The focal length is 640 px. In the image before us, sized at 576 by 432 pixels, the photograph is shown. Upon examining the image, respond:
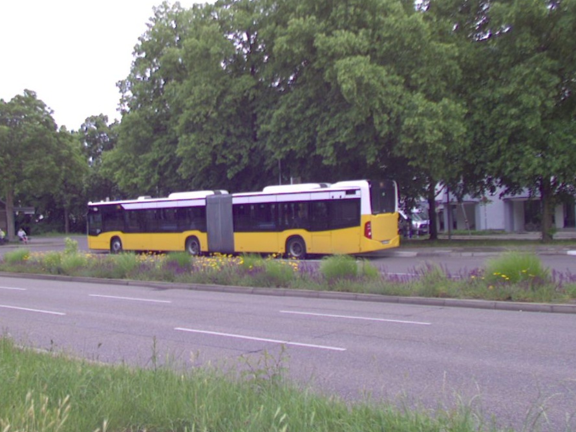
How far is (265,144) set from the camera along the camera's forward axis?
32598 mm

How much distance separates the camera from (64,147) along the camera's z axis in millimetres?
49713

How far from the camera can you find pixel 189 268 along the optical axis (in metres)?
19.9

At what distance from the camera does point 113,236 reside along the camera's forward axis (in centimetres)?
3418

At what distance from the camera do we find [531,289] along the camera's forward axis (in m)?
13.4

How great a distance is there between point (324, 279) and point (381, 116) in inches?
445

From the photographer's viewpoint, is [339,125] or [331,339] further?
[339,125]

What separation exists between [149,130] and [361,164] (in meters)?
13.3

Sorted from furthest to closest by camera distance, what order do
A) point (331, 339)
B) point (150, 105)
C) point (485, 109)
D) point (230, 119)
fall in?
1. point (150, 105)
2. point (230, 119)
3. point (485, 109)
4. point (331, 339)

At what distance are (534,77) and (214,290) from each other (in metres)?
17.5

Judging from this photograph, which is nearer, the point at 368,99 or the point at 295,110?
the point at 368,99

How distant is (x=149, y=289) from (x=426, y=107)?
1394 cm

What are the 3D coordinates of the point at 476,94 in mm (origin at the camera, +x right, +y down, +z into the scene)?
(7914, -5056, 29725)

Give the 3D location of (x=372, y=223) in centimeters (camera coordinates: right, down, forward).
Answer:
(310, 28, 2542)

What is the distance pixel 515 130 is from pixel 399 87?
207 inches

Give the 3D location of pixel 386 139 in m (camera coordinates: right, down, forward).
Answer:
(3.93, -3.05, 27.69)

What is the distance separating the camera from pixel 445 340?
929 centimetres

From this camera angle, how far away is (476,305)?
13706 mm

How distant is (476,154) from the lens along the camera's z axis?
29827 mm

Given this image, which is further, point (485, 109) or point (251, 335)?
point (485, 109)

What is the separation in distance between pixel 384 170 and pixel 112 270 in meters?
19.6

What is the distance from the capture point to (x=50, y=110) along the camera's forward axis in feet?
181

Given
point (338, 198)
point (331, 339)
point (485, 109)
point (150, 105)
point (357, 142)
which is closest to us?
point (331, 339)
